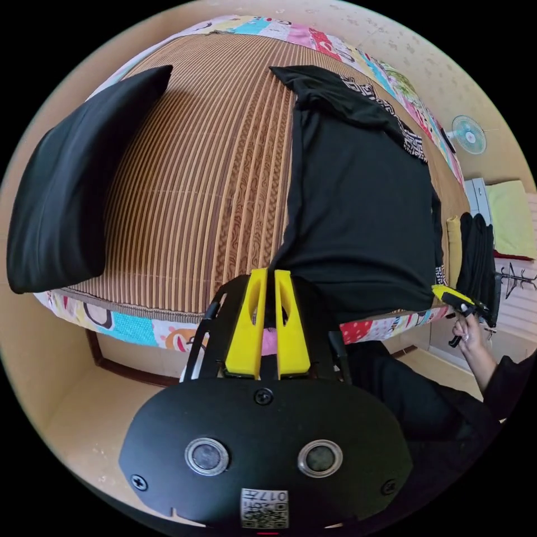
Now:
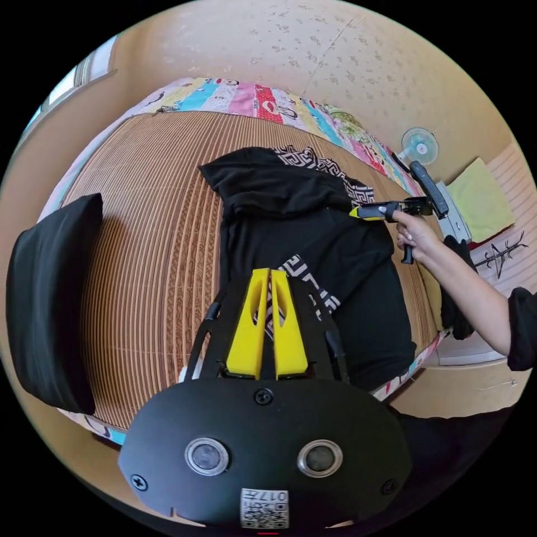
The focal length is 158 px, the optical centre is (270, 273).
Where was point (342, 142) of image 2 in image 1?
[396, 96]
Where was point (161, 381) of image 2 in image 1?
[208, 230]
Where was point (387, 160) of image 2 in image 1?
[435, 131]
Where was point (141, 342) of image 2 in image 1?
[195, 185]
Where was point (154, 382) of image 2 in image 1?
[197, 231]
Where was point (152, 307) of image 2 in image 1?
[216, 153]
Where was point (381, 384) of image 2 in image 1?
[407, 310]
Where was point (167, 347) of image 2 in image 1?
[226, 192]
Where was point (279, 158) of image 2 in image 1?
[343, 82]
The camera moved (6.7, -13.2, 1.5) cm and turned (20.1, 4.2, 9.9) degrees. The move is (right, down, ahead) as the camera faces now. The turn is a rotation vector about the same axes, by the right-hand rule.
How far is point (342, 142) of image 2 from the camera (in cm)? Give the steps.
Same point in image 1: (396, 96)
Lens distortion: too large to triangulate
Depth by eye ~ 62.1 cm
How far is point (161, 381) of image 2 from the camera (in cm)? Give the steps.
Same point in image 1: (208, 230)
Lens distortion: too large to triangulate
Depth by eye ~ 16.5 cm
